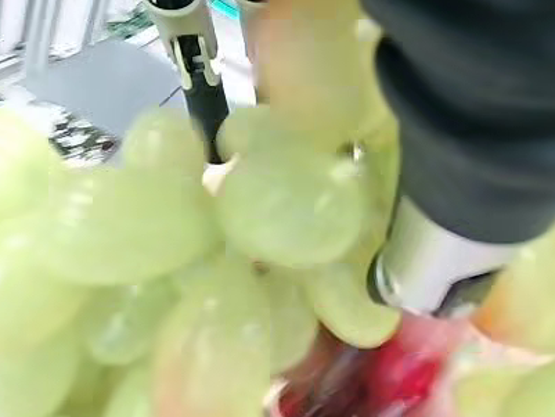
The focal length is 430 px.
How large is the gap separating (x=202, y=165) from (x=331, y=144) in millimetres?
31

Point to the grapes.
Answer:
[119, 225]

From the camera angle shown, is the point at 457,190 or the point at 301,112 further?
the point at 301,112

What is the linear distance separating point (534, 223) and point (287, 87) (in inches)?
2.33

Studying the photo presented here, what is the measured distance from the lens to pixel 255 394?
0.09m

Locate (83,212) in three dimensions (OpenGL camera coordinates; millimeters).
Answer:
(-36, -1, -85)

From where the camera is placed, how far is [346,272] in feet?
0.33

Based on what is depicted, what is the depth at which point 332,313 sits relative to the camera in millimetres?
107

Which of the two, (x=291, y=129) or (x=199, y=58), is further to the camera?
(x=199, y=58)

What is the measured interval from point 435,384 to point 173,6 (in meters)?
0.16

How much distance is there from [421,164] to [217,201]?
4.4 cm

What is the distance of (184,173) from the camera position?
3.79 inches

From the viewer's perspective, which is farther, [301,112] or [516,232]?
[301,112]

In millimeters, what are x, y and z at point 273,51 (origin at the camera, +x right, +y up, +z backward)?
(-1, 34, -97)

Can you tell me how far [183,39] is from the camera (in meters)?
0.14

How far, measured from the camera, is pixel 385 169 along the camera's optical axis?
3.85 inches

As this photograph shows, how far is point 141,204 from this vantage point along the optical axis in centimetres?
8.7

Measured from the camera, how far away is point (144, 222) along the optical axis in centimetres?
8.6
